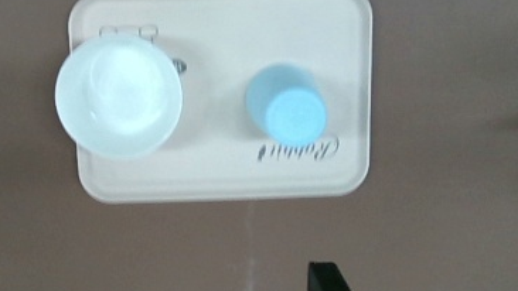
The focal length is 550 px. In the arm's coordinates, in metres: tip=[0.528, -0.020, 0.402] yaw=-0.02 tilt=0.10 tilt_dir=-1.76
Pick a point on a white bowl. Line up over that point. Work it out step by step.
White bowl: at (116, 82)
Going straight down, the gripper lands at: (179, 54)
Gap right in the picture ≈ -0.064 m
Gap up in the picture ≈ -0.025 m
Picture right, in the arm's axes = (cos(yaw), sin(yaw)) = (cos(-0.02), sin(-0.02)) = (1.000, -0.020)
Picture up, in the arm's axes = (-sin(yaw), cos(yaw)) = (0.020, 1.000)
Move = gap right × picture right + gap up × picture up = -0.064 × (1.000, -0.020) + (-0.025) × (0.020, 1.000) = (-0.065, -0.024) m
Target = tip + move = (0.528, -0.020) + (-0.065, -0.024) = (0.463, -0.044) m
Length of the move = √((-0.065)² + (-0.024)²) = 0.069 m
Lined up to begin with (within 0.02 m)? 0.069 ≥ 0.02, so no
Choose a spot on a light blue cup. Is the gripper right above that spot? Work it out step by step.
Light blue cup: at (283, 99)
Going straight down, the gripper lands at: (179, 54)
Gap right in the picture ≈ 0.093 m
Gap up in the picture ≈ -0.026 m
Picture right, in the arm's axes = (cos(yaw), sin(yaw)) = (cos(-0.02), sin(-0.02)) = (1.000, -0.020)
Picture up, in the arm's axes = (-sin(yaw), cos(yaw)) = (0.020, 1.000)
Move = gap right × picture right + gap up × picture up = 0.093 × (1.000, -0.020) + (-0.026) × (0.020, 1.000) = (0.092, -0.028) m
Target = tip + move = (0.528, -0.020) + (0.092, -0.028) = (0.620, -0.048) m
Length of the move = √(0.092² + (-0.028)²) = 0.096 m
Lined up (within 0.02 m)? 0.096 ≥ 0.02, so no
